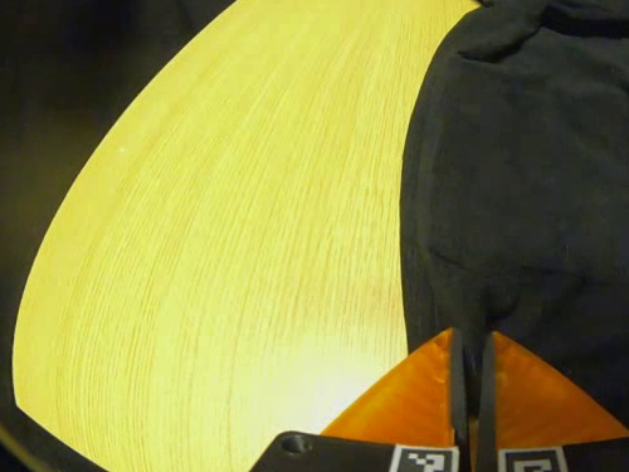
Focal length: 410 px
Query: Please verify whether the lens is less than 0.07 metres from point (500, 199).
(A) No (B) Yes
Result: A
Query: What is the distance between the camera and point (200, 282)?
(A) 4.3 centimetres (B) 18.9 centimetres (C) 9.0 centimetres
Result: B
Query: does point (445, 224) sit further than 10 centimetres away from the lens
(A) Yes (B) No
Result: A
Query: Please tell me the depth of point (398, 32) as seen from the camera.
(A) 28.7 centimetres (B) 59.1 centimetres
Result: A
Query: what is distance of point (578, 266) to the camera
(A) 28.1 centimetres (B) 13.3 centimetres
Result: B
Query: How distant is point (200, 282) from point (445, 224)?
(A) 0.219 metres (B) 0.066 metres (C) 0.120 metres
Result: C
